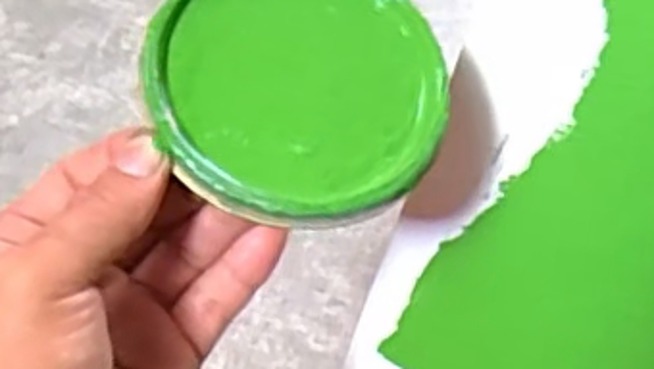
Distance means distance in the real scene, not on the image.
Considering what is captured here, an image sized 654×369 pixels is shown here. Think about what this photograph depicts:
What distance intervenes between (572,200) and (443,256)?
57mm

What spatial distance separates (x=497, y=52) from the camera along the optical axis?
0.397 metres

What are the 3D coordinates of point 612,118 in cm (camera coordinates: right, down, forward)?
(10.1, -2.3, 38.9)

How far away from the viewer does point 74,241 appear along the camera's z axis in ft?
0.964

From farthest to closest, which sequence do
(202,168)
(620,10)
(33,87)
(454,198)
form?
(33,87) → (454,198) → (620,10) → (202,168)

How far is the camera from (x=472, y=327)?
0.439 meters

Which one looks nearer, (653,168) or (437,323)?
(653,168)

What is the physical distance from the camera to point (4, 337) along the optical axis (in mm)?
284

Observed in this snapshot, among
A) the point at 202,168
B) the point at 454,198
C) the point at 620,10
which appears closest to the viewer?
the point at 202,168

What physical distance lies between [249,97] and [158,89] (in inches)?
1.09

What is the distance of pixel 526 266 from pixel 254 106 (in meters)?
0.140

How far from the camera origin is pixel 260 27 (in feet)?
1.140

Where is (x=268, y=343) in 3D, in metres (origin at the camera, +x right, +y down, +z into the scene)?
(-0.036, 0.097, 0.670)

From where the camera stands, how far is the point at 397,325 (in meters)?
0.452

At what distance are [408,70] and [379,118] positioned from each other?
1.9 centimetres

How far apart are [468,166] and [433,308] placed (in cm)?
6.2

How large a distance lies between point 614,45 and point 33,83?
472 millimetres

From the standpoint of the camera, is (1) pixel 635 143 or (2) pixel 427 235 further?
(2) pixel 427 235

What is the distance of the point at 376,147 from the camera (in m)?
0.336

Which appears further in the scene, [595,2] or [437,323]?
[437,323]

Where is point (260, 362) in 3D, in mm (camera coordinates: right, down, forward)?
(-40, 108, 665)

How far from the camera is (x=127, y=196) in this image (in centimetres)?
31.2

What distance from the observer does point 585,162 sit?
0.397m
